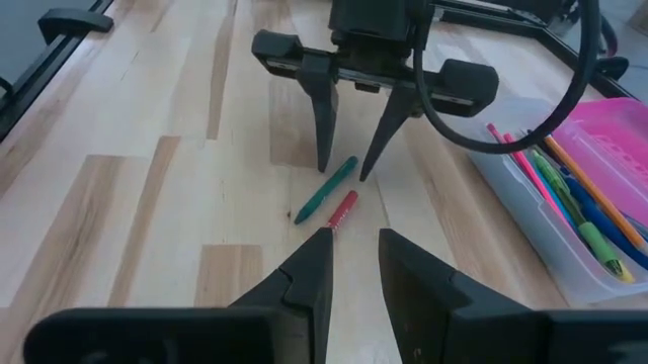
1. How far off are the gripper fingertips from the green pencil located at (342,172)? Report lengths in mm. Roughly is fine. Don't use digits.
one hundred sixty-six millimetres
2. How far away is the red pencil located at (349,200) from the hand's fingertips? Report lengths in mm. Roughly is fine. Don't use digits.
one hundred forty-three millimetres
